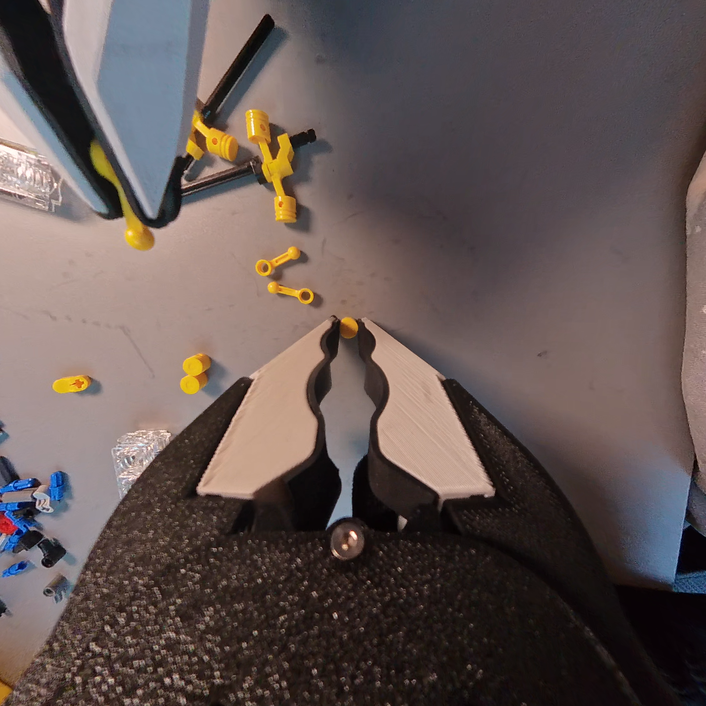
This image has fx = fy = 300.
Does the spot at 98,375 appear closer to the camera than the spot at 319,566 in this picture? -> no
In this picture, how far from the camera is the spot at 446,474, in inches? Reply in plain English. -> It's 2.7 inches away.
From this vantage point, how far off is the spot at 480,47, in inches? Reply in plain English. -> It's 5.1 inches away.
Give an estimate of the distance between the spot at 98,375 and the spot at 613,114. (Unit: inches) Reply in plain English. -> Roughly 11.2 inches in a straight line.
Determine the distance from the spot at 319,566 to the spot at 480,47. (Unit: inches) Reply in plain English. -> That's roughly 7.7 inches.
Looking at this photo, what's the depth of the spot at 329,35, in inches? Reply in plain English. -> Close to 5.0 inches.
